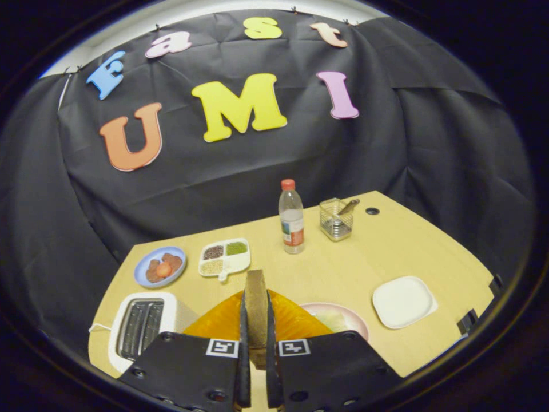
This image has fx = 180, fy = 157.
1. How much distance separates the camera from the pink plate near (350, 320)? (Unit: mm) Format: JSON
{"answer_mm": 261}
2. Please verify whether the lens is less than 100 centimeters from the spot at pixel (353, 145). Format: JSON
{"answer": true}
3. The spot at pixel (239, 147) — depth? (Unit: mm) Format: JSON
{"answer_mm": 711}
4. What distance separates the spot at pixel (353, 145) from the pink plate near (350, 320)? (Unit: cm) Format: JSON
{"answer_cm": 83.3}
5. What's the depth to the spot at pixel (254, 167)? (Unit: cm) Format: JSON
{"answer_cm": 75.7}
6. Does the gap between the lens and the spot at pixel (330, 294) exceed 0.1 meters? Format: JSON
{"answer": true}
